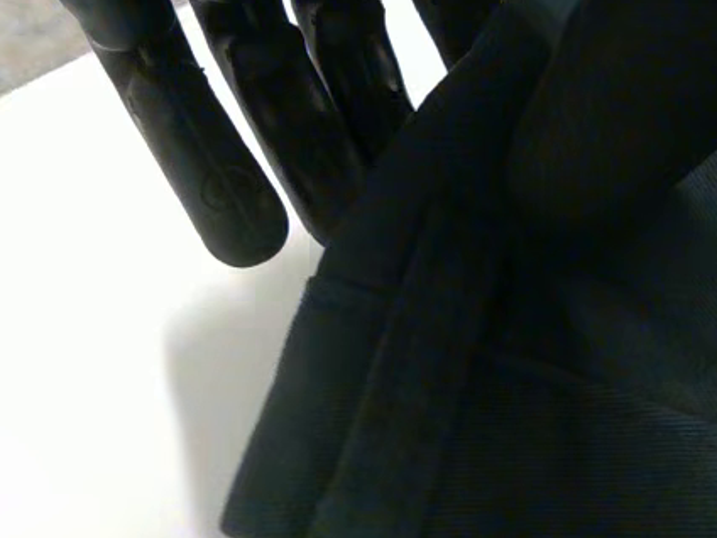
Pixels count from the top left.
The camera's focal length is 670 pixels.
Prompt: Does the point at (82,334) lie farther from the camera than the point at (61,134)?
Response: No.

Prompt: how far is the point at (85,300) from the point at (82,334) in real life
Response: 2 centimeters.

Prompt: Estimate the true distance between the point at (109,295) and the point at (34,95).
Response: 25 centimeters.

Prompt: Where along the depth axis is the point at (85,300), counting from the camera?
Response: 31 centimeters.

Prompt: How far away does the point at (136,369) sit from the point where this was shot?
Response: 28 centimeters.

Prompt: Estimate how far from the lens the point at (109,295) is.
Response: 31 centimeters.

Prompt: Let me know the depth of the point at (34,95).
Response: 49 centimeters.

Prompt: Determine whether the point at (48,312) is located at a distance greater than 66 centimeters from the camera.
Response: No.

